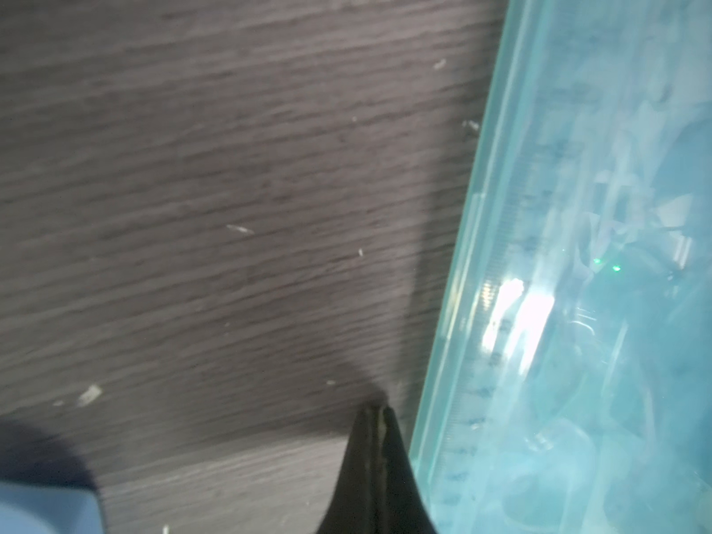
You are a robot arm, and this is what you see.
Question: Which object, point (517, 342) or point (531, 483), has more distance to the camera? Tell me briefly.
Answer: I'd go with point (531, 483).

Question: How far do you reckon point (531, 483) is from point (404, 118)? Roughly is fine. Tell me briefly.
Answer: About 124 mm apart.

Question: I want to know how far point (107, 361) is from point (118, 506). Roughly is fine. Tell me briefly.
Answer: ~49 mm

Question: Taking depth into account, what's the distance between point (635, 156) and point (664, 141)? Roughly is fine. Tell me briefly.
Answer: I'd say 7 mm.

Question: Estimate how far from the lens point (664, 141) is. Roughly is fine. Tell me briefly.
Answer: The camera is 69 mm from point (664, 141).

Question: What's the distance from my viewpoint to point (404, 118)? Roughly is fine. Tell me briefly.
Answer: I'd say 65 mm.

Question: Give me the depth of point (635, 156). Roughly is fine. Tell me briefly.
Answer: 70 mm or so.

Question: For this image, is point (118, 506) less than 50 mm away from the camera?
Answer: Nope

